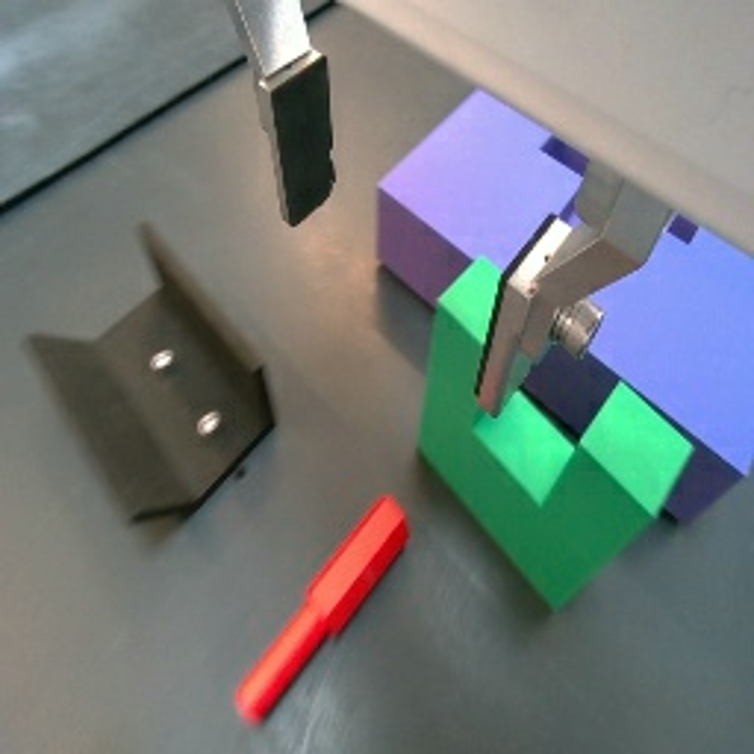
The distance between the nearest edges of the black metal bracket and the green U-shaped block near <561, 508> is 0.084 meters.
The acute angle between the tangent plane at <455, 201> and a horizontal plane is 1°.
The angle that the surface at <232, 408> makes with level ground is 1°.
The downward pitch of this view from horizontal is 56°.
